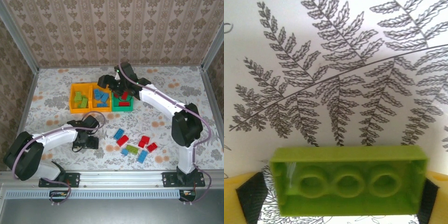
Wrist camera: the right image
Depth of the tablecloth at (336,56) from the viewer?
Roughly 0.071 m
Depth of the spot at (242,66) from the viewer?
Roughly 0.072 m
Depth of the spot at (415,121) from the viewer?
Roughly 0.082 m
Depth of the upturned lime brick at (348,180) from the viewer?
Roughly 0.084 m
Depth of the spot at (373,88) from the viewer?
Roughly 0.076 m
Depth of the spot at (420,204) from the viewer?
Roughly 0.080 m
